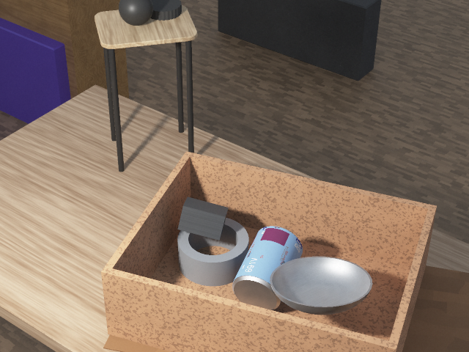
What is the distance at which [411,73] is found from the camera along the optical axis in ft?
10.397

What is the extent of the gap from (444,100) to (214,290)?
189.7 cm

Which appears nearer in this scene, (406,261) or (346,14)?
(406,261)

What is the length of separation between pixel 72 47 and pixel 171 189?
54.20 inches

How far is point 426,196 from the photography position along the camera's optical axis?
8.514 ft

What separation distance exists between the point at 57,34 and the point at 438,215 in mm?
1231

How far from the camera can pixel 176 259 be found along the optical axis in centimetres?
138.6

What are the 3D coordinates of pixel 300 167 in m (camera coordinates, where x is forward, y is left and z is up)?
(2.706, -0.200, 0.026)

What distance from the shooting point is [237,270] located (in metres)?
1.339

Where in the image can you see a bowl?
(321, 284)

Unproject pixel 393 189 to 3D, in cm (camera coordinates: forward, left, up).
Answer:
(262.2, -47.1, -4.0)

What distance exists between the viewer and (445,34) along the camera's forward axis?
11.186ft

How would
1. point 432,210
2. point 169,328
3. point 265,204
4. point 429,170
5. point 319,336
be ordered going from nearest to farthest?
point 319,336
point 169,328
point 432,210
point 265,204
point 429,170

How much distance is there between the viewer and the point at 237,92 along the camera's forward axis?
3058mm

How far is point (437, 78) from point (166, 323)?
216.9 centimetres

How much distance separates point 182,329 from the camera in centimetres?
120.1

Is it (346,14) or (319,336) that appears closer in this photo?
(319,336)

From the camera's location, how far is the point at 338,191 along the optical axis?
1.344 m
